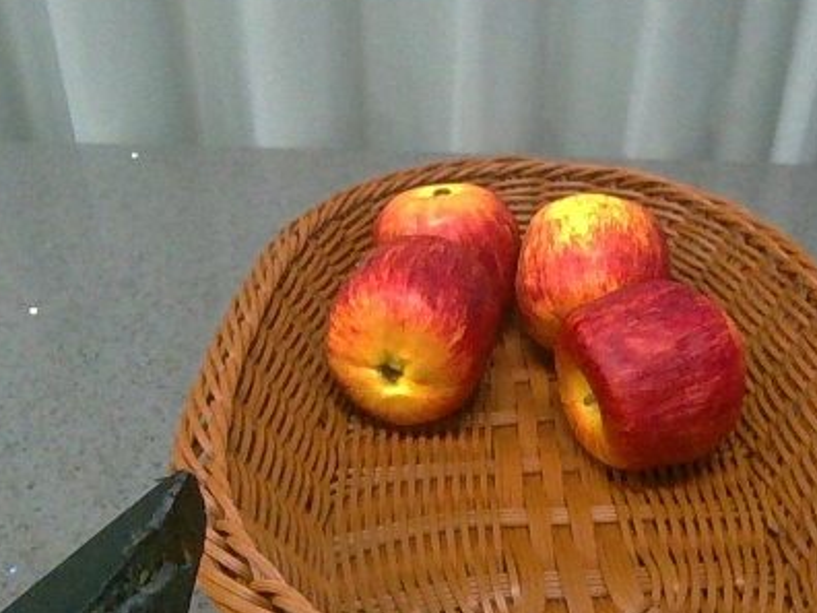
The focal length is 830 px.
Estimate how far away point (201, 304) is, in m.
0.446
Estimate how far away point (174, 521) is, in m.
0.089
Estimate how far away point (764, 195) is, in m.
0.606
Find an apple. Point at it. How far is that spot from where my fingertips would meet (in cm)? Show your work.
Where the fingertips would meet: pixel (533, 484), depth ≈ 10.2 cm
Apple: pixel (648, 356), depth ≈ 28.3 cm
Ahead = object depth − fingertip depth = 28.3 − 10.2 = 18.1 cm
Right of the fingertips ≈ 5.5 cm
Down from the fingertips ≈ -0.6 cm
Distance = √(ahead² + right² + down²) = √(18.1² + 5.5² + (-0.6)²) = 18.9 cm
